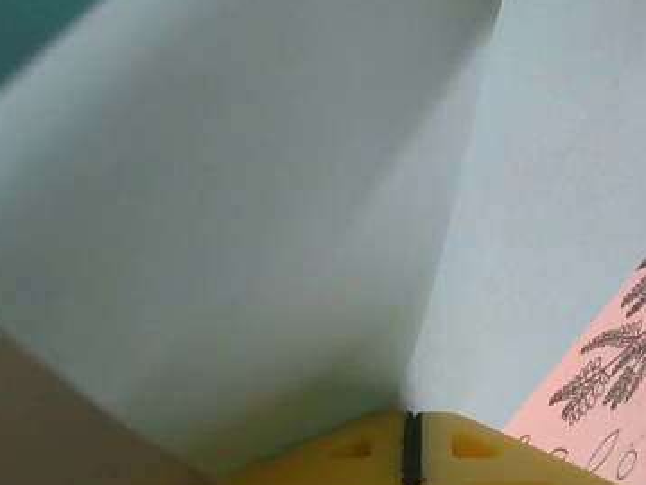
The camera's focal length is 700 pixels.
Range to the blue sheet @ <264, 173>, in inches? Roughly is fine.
~3 in.
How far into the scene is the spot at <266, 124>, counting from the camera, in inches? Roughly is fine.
~3 in.
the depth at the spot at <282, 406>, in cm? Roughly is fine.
~8 cm.
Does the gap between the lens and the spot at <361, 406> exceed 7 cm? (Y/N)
Y.
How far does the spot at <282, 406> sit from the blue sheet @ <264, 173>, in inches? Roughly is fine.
~1 in.
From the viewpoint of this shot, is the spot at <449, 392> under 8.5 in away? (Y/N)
Y.
